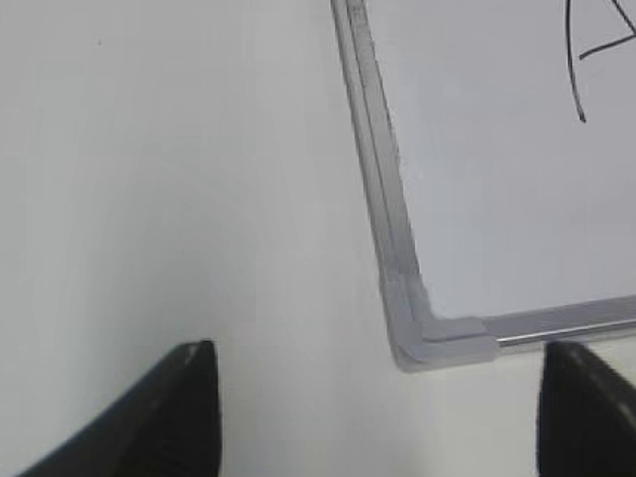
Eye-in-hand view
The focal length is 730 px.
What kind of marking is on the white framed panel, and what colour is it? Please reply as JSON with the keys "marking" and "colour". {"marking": "thin lines", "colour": "black"}
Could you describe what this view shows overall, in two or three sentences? A flat white panel with a grey frame and a grey corner piece, resembling a whiteboard, lies against a plain pale surface. Some dark lines are visible on the panel near the top right. Two dark, blurry gripper fingers show at the bottom of the view.
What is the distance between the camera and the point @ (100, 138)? 41.1 cm
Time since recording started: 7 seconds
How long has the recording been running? 7 seconds
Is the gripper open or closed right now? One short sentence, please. The gripper is open.
